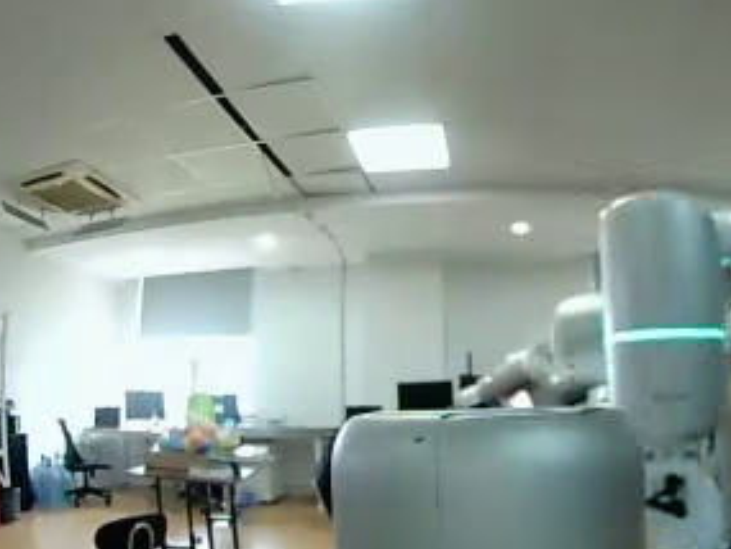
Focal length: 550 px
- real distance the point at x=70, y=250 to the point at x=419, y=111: 3.82 meters
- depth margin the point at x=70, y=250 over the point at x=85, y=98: 2.21 meters
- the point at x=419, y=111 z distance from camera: 3.09 meters
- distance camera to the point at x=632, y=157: 3.40 meters
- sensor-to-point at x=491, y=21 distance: 2.25 meters
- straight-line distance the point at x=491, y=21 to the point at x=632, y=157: 1.76 meters
